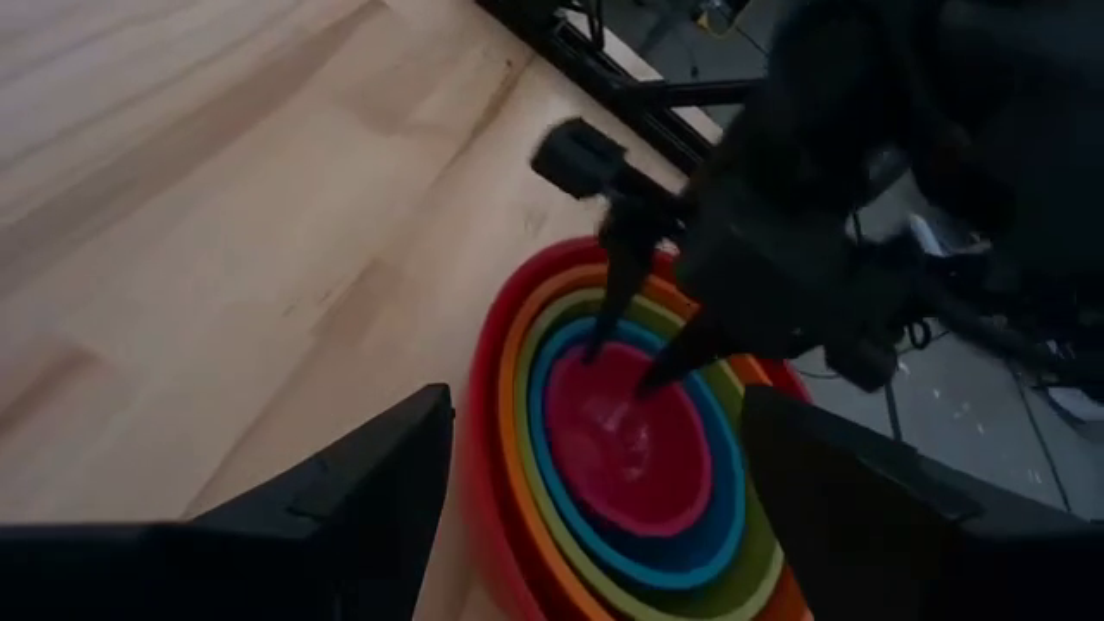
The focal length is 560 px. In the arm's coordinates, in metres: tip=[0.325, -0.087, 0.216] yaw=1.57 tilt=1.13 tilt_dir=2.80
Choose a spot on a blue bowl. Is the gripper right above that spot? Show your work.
Blue bowl: at (673, 563)
Where the gripper would land: (295, 607)
Error right in the picture ≈ 0.160 m
Error up in the picture ≈ 0.025 m
Picture right, in the arm's axes = (cos(yaw), sin(yaw)) = (cos(1.57), sin(1.57)) = (0.001, 1.000)
Picture up, in the arm's axes = (-sin(yaw), cos(yaw)) = (-1.000, 0.001)
Move = error right × picture right + error up × picture up = 0.160 × (0.001, 1.000) + 0.025 × (-1.000, 0.001) = (-0.025, 0.160) m
New position = tip + move = (0.325, -0.087) + (-0.025, 0.160) = (0.300, 0.073) m
Length of the move = √((-0.025)² + 0.160²) = 0.162 m
Lined up (within 0.02 m)? 0.162 ≥ 0.02, so no
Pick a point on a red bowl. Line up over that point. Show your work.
Red bowl: at (630, 456)
Where the gripper would land: (295, 607)
Error right in the picture ≈ 0.159 m
Error up in the picture ≈ 0.093 m
Picture right, in the arm's axes = (cos(yaw), sin(yaw)) = (cos(1.57), sin(1.57)) = (0.001, 1.000)
Picture up, in the arm's axes = (-sin(yaw), cos(yaw)) = (-1.000, 0.001)
Move = error right × picture right + error up × picture up = 0.159 × (0.001, 1.000) + 0.093 × (-1.000, 0.001) = (-0.093, 0.159) m
New position = tip + move = (0.325, -0.087) + (-0.093, 0.159) = (0.232, 0.072) m
Length of the move = √((-0.093)² + 0.159²) = 0.184 m
Already lined up (within 0.02 m)? 0.184 ≥ 0.02, so no
